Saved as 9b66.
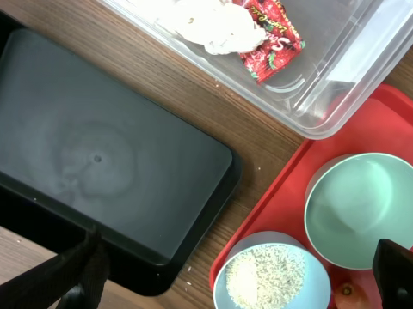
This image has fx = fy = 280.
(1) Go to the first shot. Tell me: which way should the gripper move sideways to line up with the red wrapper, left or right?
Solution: right
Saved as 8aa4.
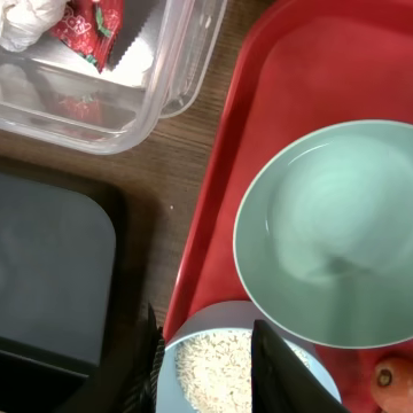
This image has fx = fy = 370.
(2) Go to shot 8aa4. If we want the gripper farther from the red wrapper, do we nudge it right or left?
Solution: right
